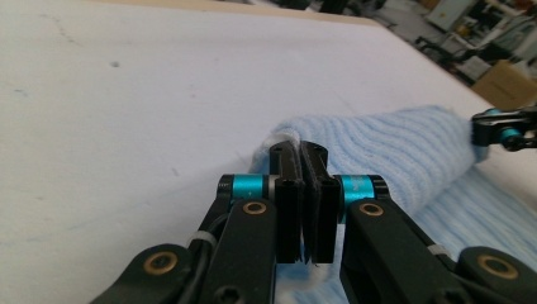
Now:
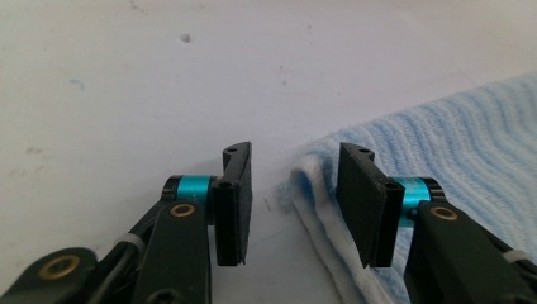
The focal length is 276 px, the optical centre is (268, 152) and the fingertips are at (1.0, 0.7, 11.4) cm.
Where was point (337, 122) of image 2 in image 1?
[235, 123]
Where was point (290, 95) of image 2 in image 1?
[198, 104]
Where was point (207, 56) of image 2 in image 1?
[132, 77]
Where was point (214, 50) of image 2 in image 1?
[139, 73]
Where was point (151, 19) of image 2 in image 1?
[85, 50]
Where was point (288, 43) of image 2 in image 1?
[199, 70]
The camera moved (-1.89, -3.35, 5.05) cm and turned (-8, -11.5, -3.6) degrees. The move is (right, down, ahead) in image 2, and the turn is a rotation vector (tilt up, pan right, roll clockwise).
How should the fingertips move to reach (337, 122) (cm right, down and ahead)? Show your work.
In image 1: (235, 123)
Lens distortion: small
Corrected for the turn = (235, 123) rotated by (8, 11.5, 3.6) degrees = (294, 83)
Parallax in x = 294 - 337 = -43 px
Pixels from centre = 294 - 268 = 26 px
Depth = (focal length × move right - pixels from centre × move ahead) / parallax = (276 × (-1.89) - 26 × 5.05) / (-43) = (-521.64 - 131.3) / (-43) = -652.94 / (-43) = 15.2 cm
Right of the camera = (x - centre x) × depth / focal length = (337 - 268) × 15.2 / 276 = 3.8 cm
Down from the camera = (y - centre y) × depth / focal length = (122 - 152) × 15.2 / 276 = -1.7 cm
From the fingertips = (right, down, depth) - fingertips = (3.8, -1.7, 15.2) - (1.0, 0.7, 11.4) = (2.8, -2.4, 3.8) cm
Between the fingers? no
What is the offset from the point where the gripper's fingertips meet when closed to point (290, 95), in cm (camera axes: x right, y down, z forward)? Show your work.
In image 1: (198, 104)
Lens distortion: small
Corrected for the turn = (198, 104) rotated by (8, 11.5, 3.6) degrees = (258, 62)
Parallax in y = 62 - 95 = -33 px
Pixels from centre = 62 - 152 = -90 px
Depth = (focal length × move down - pixels from centre × move ahead) / parallax = (276 × (-3.35) - (-90) × 5.05) / (-33) = (-924.6 - (-454.5)) / (-33) = -470.1 / (-33) = 14.2 cm
Right of the camera = (x - centre x) × depth / focal length = (290 - 268) × 14.2 / 276 = 1.1 cm
Down from the camera = (y - centre y) × depth / focal length = (95 - 152) × 14.2 / 276 = -2.9 cm
From the fingertips = (right, down, depth) - fingertips = (1.1, -2.9, 14.2) - (1.0, 0.7, 11.4) = (0.1, -3.6, 2.8) cm
Between the fingers? no
